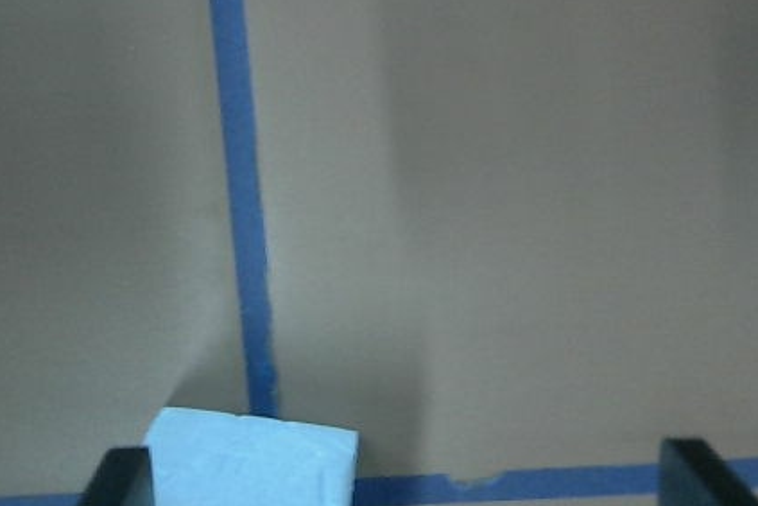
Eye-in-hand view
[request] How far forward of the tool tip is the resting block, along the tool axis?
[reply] 5.1 centimetres.
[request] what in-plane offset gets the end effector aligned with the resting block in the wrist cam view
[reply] Left by 3.4 centimetres, down by 3.2 centimetres.
